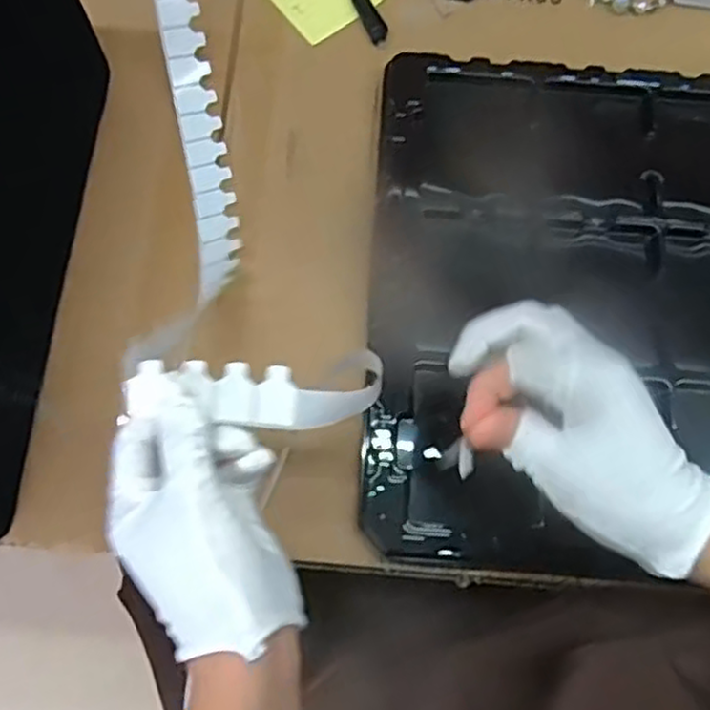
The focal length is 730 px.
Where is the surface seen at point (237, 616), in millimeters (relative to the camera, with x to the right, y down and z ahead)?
(-49, 108, 314)

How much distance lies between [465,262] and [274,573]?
0.242m

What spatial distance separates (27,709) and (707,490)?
1215 mm

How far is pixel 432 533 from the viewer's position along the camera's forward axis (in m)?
0.442

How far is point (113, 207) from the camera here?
50.4 cm

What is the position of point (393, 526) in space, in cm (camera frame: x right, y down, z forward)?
(2.2, 10.0, 43.9)

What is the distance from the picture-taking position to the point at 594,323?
18.99 inches

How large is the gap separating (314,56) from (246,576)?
379 millimetres

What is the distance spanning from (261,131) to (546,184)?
7.99 inches

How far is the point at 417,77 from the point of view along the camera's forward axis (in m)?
0.505

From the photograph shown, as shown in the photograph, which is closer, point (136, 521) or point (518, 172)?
point (136, 521)

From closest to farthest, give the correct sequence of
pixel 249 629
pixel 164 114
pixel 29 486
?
pixel 249 629 → pixel 29 486 → pixel 164 114

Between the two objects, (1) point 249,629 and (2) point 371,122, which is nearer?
(1) point 249,629

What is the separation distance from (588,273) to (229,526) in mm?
293

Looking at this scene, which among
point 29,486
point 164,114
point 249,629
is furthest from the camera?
point 164,114

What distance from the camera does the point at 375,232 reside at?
1.617 feet

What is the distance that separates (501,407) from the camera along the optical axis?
1.142ft

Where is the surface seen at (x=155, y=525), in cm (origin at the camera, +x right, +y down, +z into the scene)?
(-9.0, 7.6, 33.3)

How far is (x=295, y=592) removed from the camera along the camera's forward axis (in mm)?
356

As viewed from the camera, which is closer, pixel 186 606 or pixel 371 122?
pixel 186 606

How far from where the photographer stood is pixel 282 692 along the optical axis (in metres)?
0.337

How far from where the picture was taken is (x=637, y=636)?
35.4 cm

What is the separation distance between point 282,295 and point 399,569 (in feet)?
0.620
